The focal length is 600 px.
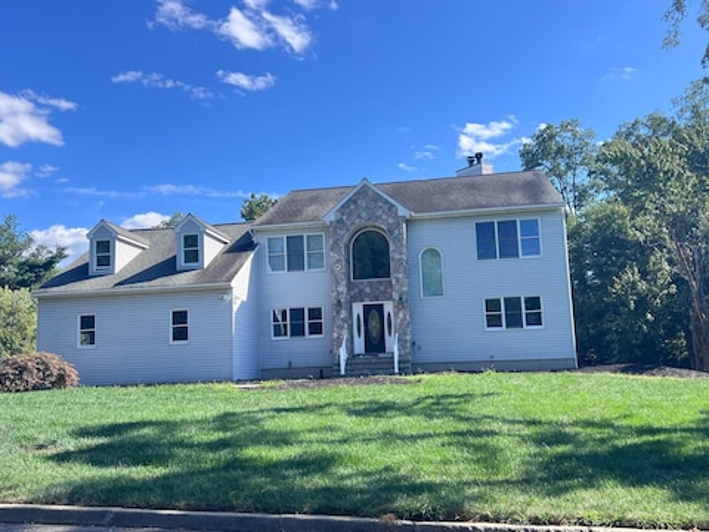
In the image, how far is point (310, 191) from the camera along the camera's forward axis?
24663 millimetres

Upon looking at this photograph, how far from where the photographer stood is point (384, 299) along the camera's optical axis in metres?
20.9

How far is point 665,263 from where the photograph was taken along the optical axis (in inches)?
1045

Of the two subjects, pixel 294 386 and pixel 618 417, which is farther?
pixel 294 386

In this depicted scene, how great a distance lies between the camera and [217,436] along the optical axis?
8.17 m

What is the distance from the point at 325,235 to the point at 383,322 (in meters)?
3.76

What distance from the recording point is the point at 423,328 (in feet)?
68.2

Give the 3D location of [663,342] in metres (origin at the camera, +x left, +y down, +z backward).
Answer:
(-14.14, 3.48, -27.65)

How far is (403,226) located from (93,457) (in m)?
14.7

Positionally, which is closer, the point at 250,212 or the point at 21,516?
the point at 21,516

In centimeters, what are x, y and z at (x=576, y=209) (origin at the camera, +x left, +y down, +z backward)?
(-1425, -365, -3872)

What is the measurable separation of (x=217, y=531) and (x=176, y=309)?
15.9m

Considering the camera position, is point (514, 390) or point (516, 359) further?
point (516, 359)

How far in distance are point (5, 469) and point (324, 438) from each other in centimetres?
374

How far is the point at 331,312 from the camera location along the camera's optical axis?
21.1m

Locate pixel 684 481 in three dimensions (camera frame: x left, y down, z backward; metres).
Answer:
(-3.22, 2.10, -5.90)

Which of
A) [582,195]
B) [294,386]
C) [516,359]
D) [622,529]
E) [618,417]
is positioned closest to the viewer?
[622,529]

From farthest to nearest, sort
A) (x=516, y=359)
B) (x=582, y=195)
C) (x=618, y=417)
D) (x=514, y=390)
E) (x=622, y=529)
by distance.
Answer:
(x=582, y=195), (x=516, y=359), (x=514, y=390), (x=618, y=417), (x=622, y=529)

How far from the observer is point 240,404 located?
11.5m

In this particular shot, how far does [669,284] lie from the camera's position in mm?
27059

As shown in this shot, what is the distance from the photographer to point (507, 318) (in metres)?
20.4

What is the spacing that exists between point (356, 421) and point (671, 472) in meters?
4.22

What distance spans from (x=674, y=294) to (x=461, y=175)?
11224 millimetres
